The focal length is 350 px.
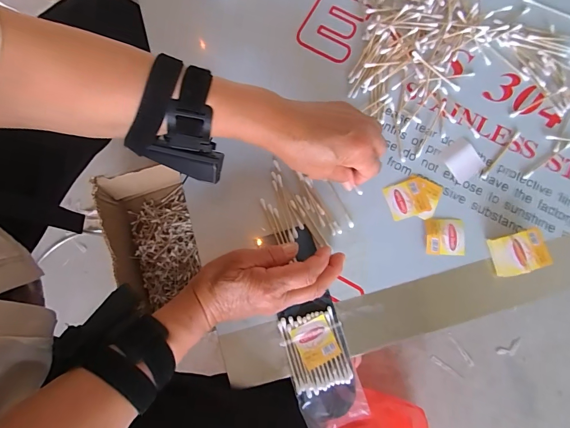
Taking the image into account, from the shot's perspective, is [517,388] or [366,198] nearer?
[366,198]

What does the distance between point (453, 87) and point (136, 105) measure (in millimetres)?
352

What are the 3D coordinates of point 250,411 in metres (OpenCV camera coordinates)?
(-0.033, 0.191, 0.336)

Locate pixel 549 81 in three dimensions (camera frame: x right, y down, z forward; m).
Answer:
(0.314, -0.158, 0.413)

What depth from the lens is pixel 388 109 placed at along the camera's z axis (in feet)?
1.34

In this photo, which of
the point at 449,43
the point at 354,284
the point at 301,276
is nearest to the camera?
the point at 301,276

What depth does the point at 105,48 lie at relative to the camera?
10.17 inches

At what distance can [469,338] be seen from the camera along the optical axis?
0.80 metres

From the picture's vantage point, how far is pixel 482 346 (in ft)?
2.63

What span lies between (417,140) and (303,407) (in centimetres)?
31.5

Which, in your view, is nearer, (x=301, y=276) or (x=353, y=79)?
(x=301, y=276)

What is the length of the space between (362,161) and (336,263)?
0.342 ft

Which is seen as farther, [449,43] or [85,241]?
[85,241]

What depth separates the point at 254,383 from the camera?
35.7cm

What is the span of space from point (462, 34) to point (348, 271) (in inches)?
12.31

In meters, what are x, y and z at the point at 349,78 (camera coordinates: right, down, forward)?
(0.076, -0.161, 0.414)

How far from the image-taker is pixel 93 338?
11.30 inches

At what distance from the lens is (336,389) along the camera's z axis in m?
0.35

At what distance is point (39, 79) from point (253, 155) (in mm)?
207

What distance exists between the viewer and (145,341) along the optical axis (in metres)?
0.28

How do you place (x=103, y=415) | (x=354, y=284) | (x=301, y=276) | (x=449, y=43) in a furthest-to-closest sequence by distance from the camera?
(x=449, y=43) → (x=354, y=284) → (x=301, y=276) → (x=103, y=415)

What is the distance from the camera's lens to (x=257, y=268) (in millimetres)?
319

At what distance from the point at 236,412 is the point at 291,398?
2.19 inches
